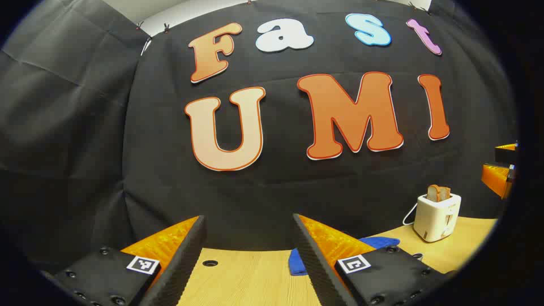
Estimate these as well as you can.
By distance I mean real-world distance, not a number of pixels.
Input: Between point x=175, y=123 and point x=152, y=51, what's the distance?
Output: 53cm
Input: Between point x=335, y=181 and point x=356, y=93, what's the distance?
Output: 34cm
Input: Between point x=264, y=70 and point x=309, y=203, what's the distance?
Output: 56cm
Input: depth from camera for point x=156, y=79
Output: 63cm
